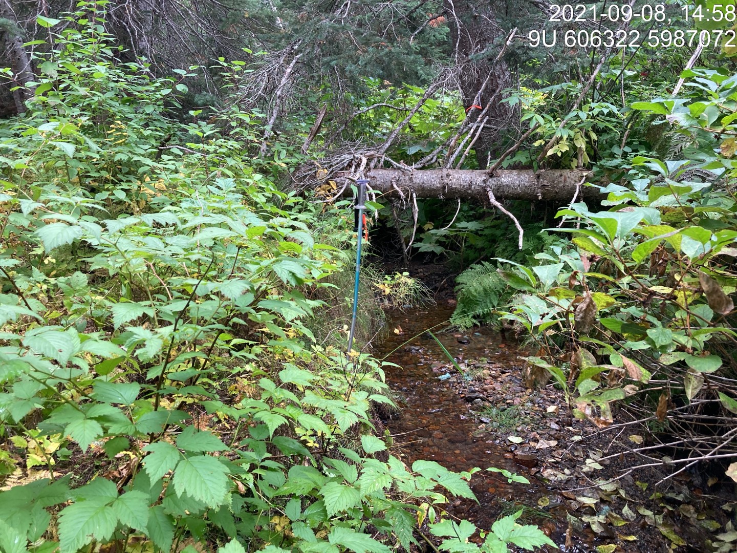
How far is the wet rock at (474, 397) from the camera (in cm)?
370.1
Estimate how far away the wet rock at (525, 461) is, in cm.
294.3
